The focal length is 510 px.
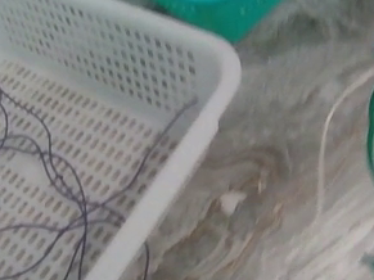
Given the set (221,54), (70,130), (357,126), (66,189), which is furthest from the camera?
(70,130)

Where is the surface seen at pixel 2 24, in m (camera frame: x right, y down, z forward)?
(-0.191, -0.119, 0.519)

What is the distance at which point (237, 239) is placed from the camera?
1.279 feet

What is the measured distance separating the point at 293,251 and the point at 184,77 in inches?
6.09

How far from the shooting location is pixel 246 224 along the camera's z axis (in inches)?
15.51

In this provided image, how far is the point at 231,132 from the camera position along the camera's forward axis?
17.23 inches

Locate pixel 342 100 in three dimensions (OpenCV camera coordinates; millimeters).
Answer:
(134, -34, 429)

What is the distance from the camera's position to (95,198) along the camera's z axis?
42.8cm

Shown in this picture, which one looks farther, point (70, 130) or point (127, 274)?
point (70, 130)

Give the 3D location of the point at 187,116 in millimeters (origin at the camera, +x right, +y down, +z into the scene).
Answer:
(0, -20, 427)

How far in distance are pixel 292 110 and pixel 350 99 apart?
0.164ft

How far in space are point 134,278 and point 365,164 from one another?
200 mm

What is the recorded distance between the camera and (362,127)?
1.349 feet

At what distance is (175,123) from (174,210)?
0.076 meters

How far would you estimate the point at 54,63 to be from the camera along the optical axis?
1.667 feet

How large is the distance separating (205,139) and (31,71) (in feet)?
0.905

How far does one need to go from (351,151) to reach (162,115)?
16.3 centimetres

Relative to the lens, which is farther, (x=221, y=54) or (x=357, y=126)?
(x=357, y=126)

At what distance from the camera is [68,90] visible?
0.498 meters

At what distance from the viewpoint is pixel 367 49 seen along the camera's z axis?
44.9 cm

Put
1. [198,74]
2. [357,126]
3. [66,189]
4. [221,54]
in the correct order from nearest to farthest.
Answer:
[221,54] < [198,74] < [357,126] < [66,189]

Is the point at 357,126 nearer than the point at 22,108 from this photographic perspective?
Yes

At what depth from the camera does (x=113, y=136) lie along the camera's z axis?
1.499 feet
